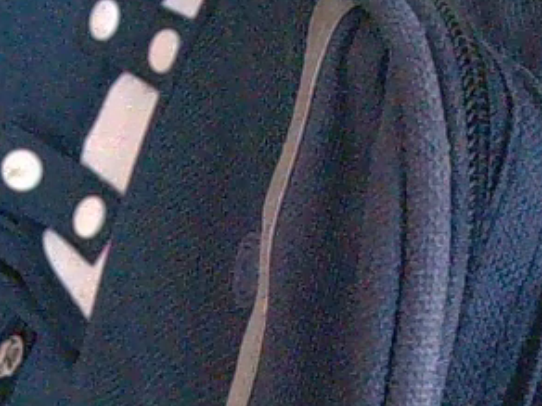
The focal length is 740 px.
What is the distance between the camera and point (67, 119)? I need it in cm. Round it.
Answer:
27 cm
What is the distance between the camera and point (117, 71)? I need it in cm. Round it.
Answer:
27 cm
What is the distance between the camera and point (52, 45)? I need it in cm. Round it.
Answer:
28 cm
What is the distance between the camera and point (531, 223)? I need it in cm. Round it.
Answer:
10 cm
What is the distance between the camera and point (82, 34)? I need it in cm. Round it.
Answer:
28 cm
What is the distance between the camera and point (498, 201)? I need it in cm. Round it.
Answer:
10 cm
